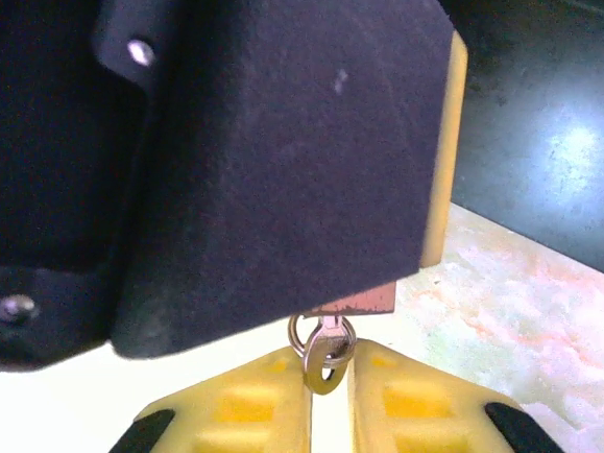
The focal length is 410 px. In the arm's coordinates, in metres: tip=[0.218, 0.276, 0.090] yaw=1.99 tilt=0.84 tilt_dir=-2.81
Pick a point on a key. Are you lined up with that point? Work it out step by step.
Key: pixel (320, 357)
Where the gripper would land if lowered vertically: (328, 362)
Offset right in the image ≈ -0.003 m
Offset up in the image ≈ 0.000 m
Image right, in the arm's axes = (cos(yaw), sin(yaw)) = (cos(1.99), sin(1.99)) = (-0.407, 0.913)
Image up, in the arm's axes = (-sin(yaw), cos(yaw)) = (-0.913, -0.407)
Move = offset right · image right + offset up · image up = -0.003 · (-0.407, 0.913) + 0.000 · (-0.913, -0.407) = (0.001, -0.003) m
New position = tip + move = (0.218, 0.276) + (0.001, -0.003) = (0.219, 0.273) m
Length of the move = √(0.001² + (-0.003)²) = 0.003 m
Lined up (within 0.02 m)? 0.003 < 0.02, so yes
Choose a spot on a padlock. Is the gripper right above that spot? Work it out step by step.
Padlock: pixel (357, 306)
Where the gripper would land if lowered vertically: (328, 362)
Offset right in the image ≈ 0.004 m
Offset up in the image ≈ 0.009 m
Image right, in the arm's axes = (cos(yaw), sin(yaw)) = (cos(1.99), sin(1.99)) = (-0.407, 0.913)
Image up, in the arm's axes = (-sin(yaw), cos(yaw)) = (-0.913, -0.407)
Move = offset right · image right + offset up · image up = 0.004 · (-0.407, 0.913) + 0.009 · (-0.913, -0.407) = (-0.010, 0.000) m
New position = tip + move = (0.218, 0.276) + (-0.010, 0.000) = (0.208, 0.276) m
Length of the move = √((-0.010)² + 0.000²) = 0.010 m
Lined up (within 0.02 m)? 0.010 < 0.02, so yes
